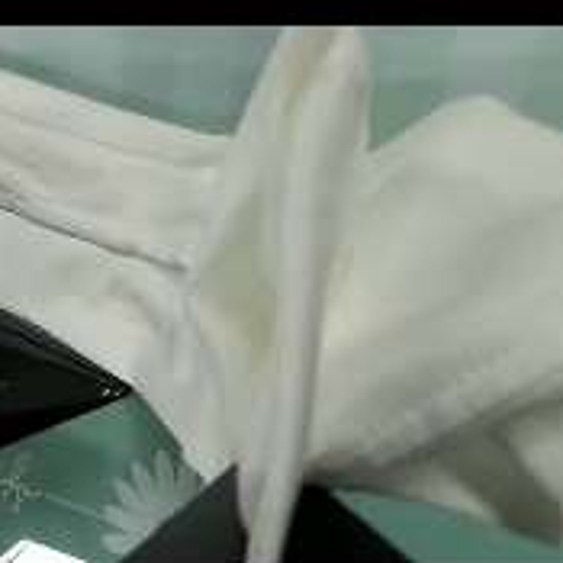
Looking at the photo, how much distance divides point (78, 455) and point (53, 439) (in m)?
0.024

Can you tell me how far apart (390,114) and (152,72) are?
0.496 feet

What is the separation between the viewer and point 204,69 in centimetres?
44.0

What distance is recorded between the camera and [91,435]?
0.481m

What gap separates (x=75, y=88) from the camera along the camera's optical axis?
1.561 ft

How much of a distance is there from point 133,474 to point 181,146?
211 mm

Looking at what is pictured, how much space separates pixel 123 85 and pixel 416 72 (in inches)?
7.14

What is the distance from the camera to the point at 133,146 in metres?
0.461

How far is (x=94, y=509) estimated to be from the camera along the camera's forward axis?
48.1 centimetres

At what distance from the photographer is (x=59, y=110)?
480 millimetres

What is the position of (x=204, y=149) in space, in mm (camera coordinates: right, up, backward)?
(-46, 78, -442)

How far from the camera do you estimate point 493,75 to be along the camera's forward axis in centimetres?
37.5

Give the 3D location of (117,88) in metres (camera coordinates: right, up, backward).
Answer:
(-0.102, 0.119, -0.464)

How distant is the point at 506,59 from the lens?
371mm

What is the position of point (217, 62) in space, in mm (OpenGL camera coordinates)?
(-37, 126, -436)

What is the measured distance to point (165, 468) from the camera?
0.459 metres

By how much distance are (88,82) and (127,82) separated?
0.029 m

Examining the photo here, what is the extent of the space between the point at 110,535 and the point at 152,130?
0.264 meters
